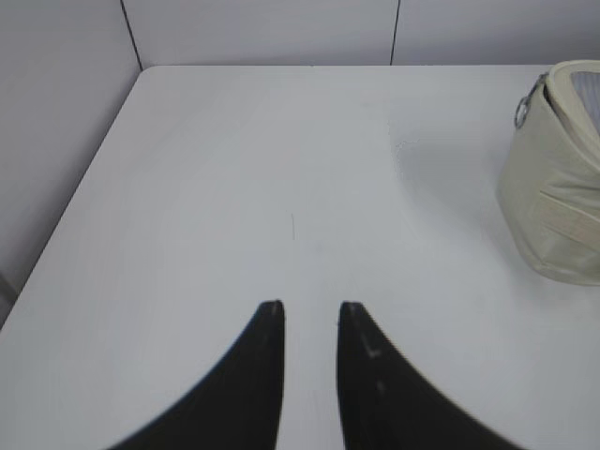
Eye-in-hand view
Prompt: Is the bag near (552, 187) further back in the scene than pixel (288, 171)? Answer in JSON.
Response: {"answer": false}

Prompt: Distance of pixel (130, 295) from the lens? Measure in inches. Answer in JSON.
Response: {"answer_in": 16.1}

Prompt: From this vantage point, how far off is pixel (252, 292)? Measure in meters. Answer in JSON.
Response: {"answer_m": 0.409}

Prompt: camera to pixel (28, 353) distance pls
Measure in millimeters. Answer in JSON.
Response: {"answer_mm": 374}

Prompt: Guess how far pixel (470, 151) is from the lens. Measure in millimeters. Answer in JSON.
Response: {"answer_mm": 538}

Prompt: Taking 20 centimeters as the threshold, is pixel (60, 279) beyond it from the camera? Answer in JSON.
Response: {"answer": true}

